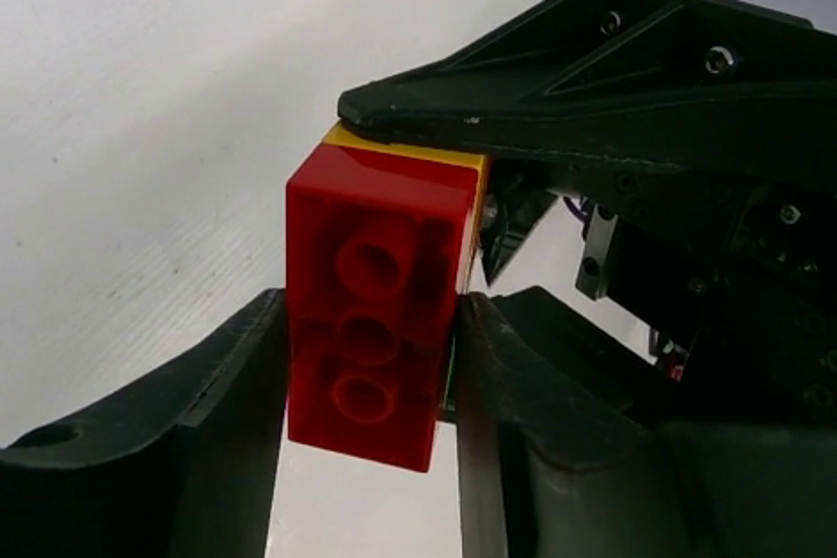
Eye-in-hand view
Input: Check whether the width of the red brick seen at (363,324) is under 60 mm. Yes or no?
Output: yes
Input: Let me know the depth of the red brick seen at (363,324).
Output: 138 mm
